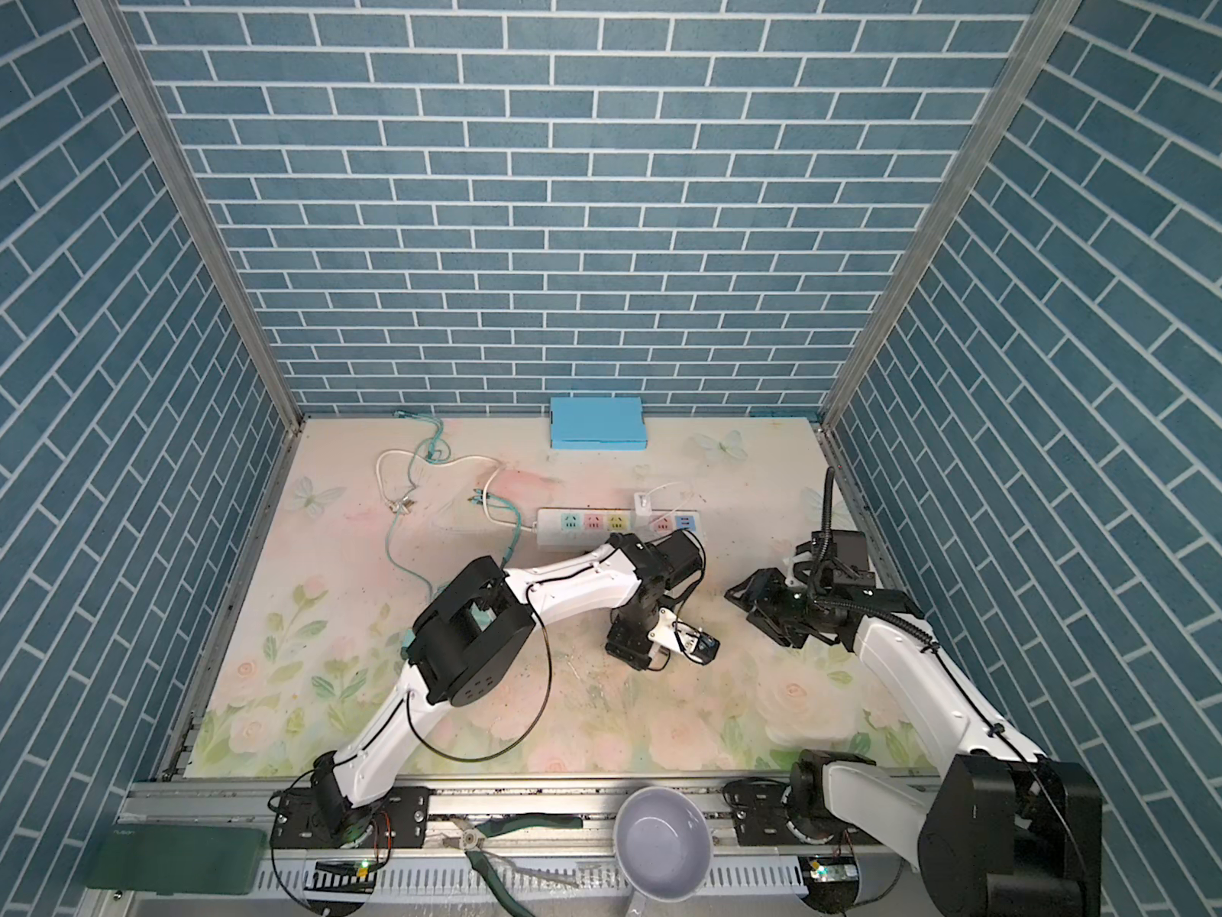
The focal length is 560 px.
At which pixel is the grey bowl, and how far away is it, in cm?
(663, 838), 73.1 cm
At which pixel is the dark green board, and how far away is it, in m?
(164, 858), 0.695 m
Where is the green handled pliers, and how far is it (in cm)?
(470, 837), 72.5 cm
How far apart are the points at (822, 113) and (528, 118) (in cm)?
42.8
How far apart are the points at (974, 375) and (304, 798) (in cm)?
115.3
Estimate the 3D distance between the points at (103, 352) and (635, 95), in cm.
80.1
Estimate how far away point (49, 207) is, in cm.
65.1
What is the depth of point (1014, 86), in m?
0.77
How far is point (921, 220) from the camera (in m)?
0.94
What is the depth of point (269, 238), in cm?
95.9
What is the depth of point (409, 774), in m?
0.80
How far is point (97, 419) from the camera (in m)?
0.72
